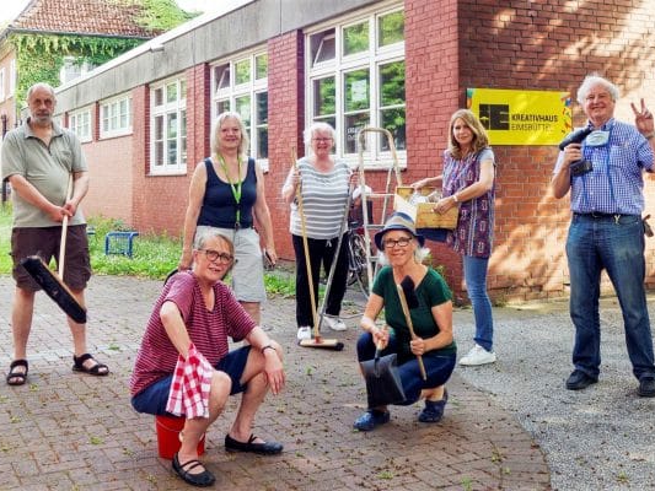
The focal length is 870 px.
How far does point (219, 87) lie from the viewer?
17.2 meters

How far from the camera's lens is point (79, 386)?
6.08 m

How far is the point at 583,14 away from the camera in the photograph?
10251mm

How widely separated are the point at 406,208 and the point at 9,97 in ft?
111

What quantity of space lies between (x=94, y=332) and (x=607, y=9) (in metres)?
7.01

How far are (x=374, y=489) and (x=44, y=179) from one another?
365 centimetres

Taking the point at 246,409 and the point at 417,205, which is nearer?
the point at 246,409

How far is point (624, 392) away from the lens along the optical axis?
577 cm

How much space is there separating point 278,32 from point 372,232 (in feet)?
15.4

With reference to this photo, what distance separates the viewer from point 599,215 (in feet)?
18.7

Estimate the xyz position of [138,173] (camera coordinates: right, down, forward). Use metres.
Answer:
(-4.73, -1.80, 21.74)

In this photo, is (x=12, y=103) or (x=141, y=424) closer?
(x=141, y=424)

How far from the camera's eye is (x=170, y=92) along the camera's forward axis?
19.9 metres

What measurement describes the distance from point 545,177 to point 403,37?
2563mm

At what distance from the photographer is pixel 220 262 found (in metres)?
4.28

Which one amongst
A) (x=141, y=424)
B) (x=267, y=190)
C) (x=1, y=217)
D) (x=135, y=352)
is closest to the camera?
(x=141, y=424)

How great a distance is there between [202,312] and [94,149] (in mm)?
23362

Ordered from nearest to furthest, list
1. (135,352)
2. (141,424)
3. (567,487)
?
(567,487), (141,424), (135,352)

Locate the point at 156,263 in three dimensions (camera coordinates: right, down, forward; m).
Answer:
(-2.86, 0.30, 14.58)

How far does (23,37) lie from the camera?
34.3m

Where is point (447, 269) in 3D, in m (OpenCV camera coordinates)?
(1.37, 0.27, 9.87)

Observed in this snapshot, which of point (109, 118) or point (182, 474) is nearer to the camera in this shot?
point (182, 474)

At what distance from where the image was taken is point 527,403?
557 cm
